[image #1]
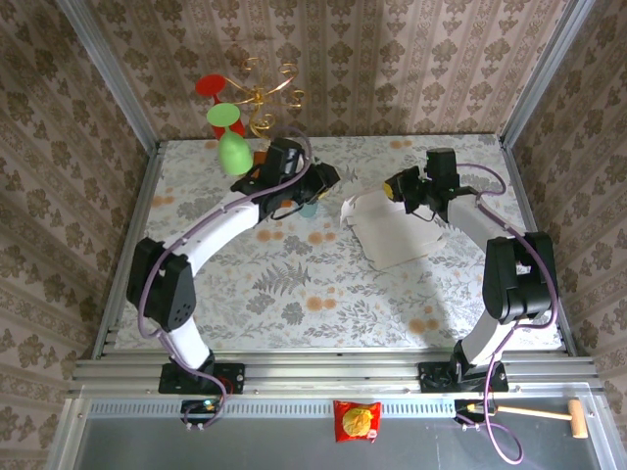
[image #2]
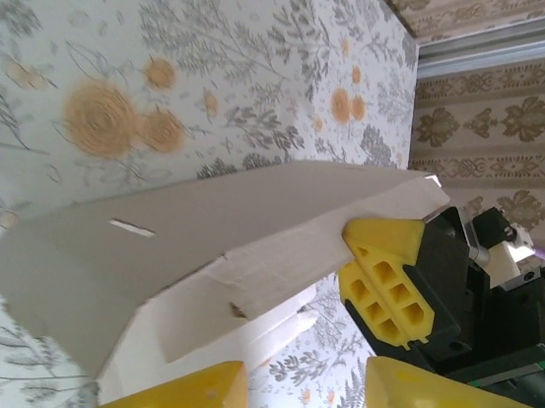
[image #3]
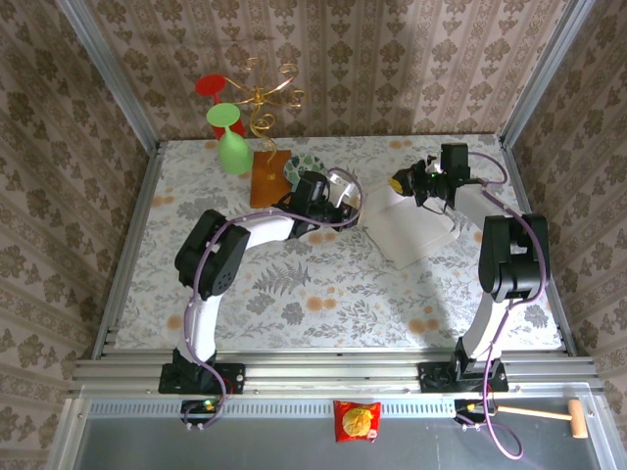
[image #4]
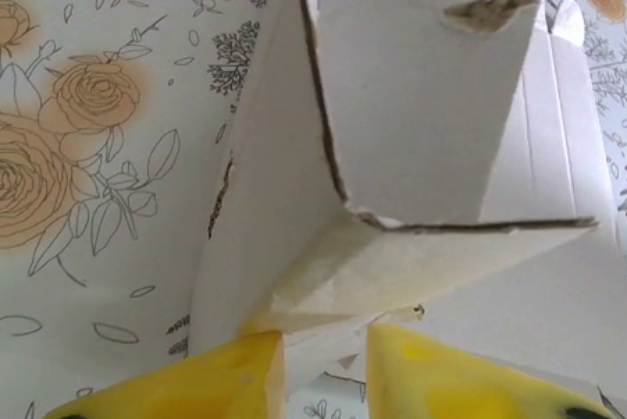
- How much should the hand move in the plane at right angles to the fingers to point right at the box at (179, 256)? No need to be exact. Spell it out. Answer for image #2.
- left: five centimetres; up: zero centimetres
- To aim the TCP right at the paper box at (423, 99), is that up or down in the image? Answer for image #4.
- up
